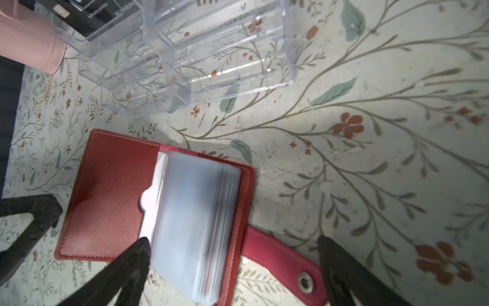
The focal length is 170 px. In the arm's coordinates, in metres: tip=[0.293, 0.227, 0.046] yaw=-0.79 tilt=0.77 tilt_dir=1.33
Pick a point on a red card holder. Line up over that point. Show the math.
Red card holder: at (104, 216)
Where the gripper would land: (257, 233)
Gap right in the picture: about -0.124 m
Gap up in the picture: about 0.006 m
Picture right, in the arm's axes = (cos(yaw), sin(yaw)) = (cos(-0.79), sin(-0.79)) = (0.704, -0.710)
Picture up, in the arm's axes = (-sin(yaw), cos(yaw)) = (0.710, 0.704)
Move = gap right * picture right + gap up * picture up = -0.124 * (0.704, -0.710) + 0.006 * (0.710, 0.704) = (-0.083, 0.092) m
Goal = tip + move = (0.293, 0.227) + (-0.083, 0.092) = (0.210, 0.319) m
Length of the move = sqrt((-0.083)^2 + 0.092^2) = 0.124 m
Lined up before the move (within 0.02 m)? 0.124 >= 0.02, so no
